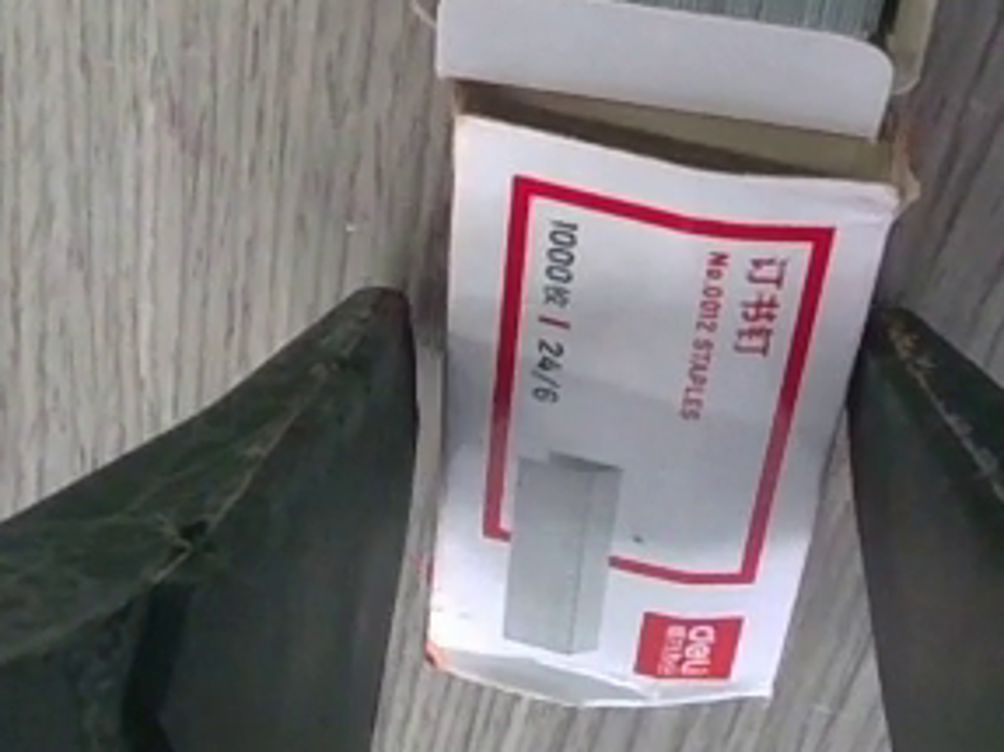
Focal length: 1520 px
Determine whether the small white box located at (680, 190) is narrower than 3.4 in.
Answer:
yes
